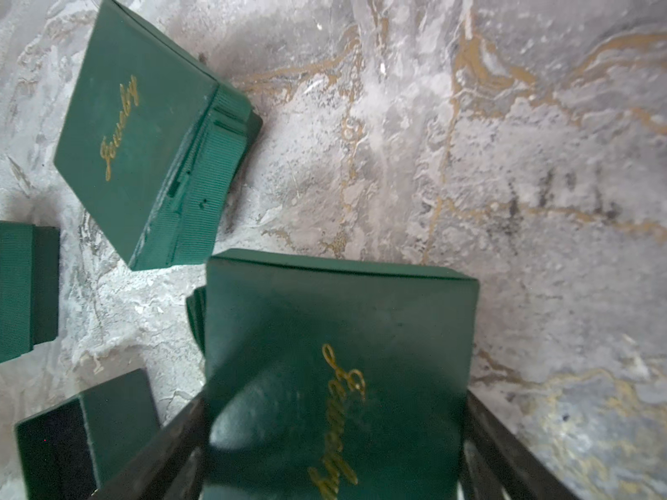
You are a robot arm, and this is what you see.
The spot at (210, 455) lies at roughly 3.4 inches from the camera.
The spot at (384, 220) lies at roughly 4.6 inches from the camera.
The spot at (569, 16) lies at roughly 3.6 inches from the camera.
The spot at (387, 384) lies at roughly 3.3 inches from the camera.
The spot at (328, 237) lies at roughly 5.0 inches from the camera.
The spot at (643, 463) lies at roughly 3.4 inches from the camera.
